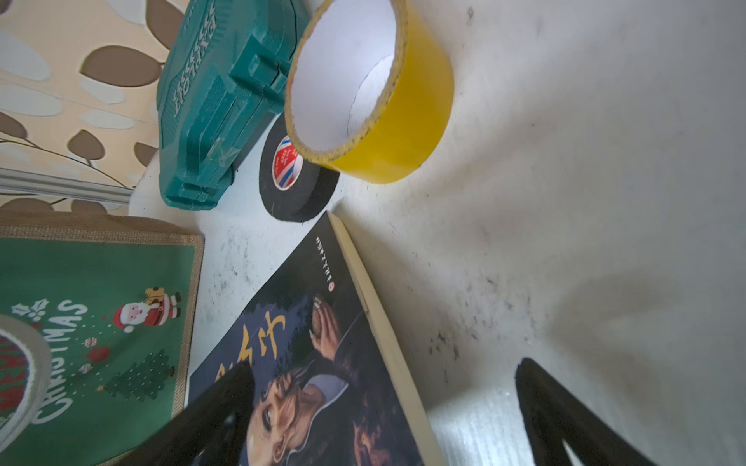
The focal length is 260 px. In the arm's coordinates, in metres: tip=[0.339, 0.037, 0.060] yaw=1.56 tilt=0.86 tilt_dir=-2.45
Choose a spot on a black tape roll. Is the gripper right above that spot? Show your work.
Black tape roll: pixel (296, 191)
Spot straight below the gripper: (442, 345)
Gap right in the image ≈ -0.106 m
Gap up in the image ≈ 0.092 m
Image right, in the arm's axes = (cos(yaw), sin(yaw)) = (cos(1.56), sin(1.56)) = (0.011, 1.000)
Image up, in the arm's axes = (-sin(yaw), cos(yaw)) = (-1.000, 0.011)
Move = gap right × image right + gap up × image up = -0.106 × (0.011, 1.000) + 0.092 × (-1.000, 0.011) = (-0.093, -0.105) m
Goal = tip + move = (0.339, 0.037) + (-0.093, -0.105) = (0.246, -0.068) m
Distance to move = √((-0.093)² + (-0.105)²) = 0.140 m
Lined up (within 0.02 m)? 0.140 ≥ 0.02, so no
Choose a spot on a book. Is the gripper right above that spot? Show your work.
Book: pixel (338, 405)
Spot straight below the gripper: (442, 345)
Gap right in the image ≈ -0.039 m
Gap up in the image ≈ -0.025 m
Image right, in the arm's axes = (cos(yaw), sin(yaw)) = (cos(1.56), sin(1.56)) = (0.011, 1.000)
Image up, in the arm's axes = (-sin(yaw), cos(yaw)) = (-1.000, 0.011)
Move = gap right × image right + gap up × image up = -0.039 × (0.011, 1.000) + (-0.025) × (-1.000, 0.011) = (0.025, -0.039) m
Goal = tip + move = (0.339, 0.037) + (0.025, -0.039) = (0.364, -0.002) m
Distance to move = √(0.025² + (-0.039)²) = 0.046 m
Lined up (within 0.02 m)? 0.046 ≥ 0.02, so no
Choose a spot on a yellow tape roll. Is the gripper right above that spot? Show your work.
Yellow tape roll: pixel (394, 139)
Spot straight below the gripper: (442, 345)
Gap right in the image ≈ -0.008 m
Gap up in the image ≈ 0.097 m
Image right, in the arm's axes = (cos(yaw), sin(yaw)) = (cos(1.56), sin(1.56)) = (0.011, 1.000)
Image up, in the arm's axes = (-sin(yaw), cos(yaw)) = (-1.000, 0.011)
Move = gap right × image right + gap up × image up = -0.008 × (0.011, 1.000) + 0.097 × (-1.000, 0.011) = (-0.097, -0.007) m
Goal = tip + move = (0.339, 0.037) + (-0.097, -0.007) = (0.242, 0.030) m
Distance to move = √((-0.097)² + (-0.007)²) = 0.097 m
Lined up (within 0.02 m)? 0.097 ≥ 0.02, so no
